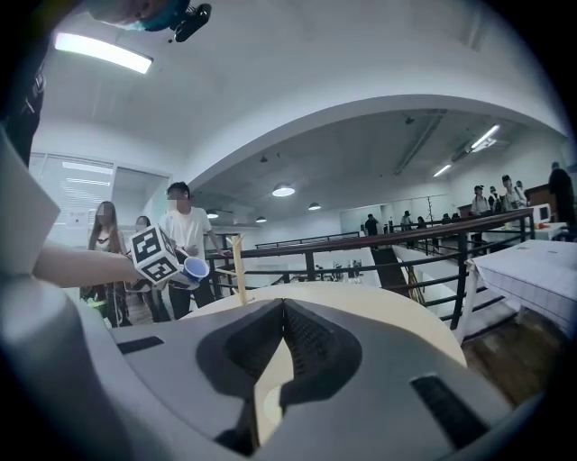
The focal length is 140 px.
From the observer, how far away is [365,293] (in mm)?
562

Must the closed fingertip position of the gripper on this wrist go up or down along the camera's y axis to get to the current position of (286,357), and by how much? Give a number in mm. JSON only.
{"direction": "down", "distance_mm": 271}

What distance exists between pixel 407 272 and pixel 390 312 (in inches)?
208.34

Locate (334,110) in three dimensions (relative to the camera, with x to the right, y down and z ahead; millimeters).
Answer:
(425, -1096, 936)

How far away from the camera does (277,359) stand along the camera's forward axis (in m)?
0.276

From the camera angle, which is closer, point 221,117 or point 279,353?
point 279,353

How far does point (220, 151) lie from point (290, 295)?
181.8 cm

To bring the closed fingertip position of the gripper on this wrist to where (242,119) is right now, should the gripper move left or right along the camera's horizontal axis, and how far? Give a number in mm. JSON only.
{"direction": "left", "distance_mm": 547}

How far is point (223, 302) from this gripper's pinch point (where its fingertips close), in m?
0.739

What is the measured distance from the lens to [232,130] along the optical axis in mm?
1438

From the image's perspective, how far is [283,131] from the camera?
119.1 centimetres

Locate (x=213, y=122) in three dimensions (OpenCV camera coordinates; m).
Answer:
(-1.164, -1.760, 1.670)

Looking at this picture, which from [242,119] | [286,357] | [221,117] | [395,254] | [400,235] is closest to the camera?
[286,357]

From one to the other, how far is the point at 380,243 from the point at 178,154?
10.301ft

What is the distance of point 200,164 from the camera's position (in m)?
1.694

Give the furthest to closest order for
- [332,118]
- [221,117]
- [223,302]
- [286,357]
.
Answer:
[221,117] > [332,118] > [223,302] > [286,357]

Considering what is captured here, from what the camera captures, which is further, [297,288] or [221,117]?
[221,117]

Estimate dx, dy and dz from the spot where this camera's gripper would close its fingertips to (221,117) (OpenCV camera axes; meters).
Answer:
(-0.977, -1.807, 1.477)

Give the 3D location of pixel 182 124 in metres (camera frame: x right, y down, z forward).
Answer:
(-1.884, -1.973, 1.721)

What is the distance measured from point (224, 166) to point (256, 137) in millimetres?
641

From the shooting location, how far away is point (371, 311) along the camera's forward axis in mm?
413

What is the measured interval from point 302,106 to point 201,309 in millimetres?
1769

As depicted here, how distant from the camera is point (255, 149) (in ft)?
4.596

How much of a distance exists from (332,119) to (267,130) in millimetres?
649

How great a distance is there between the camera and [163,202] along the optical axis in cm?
176.2

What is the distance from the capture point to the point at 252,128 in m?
1.277

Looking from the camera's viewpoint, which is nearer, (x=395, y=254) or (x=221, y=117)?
(x=221, y=117)
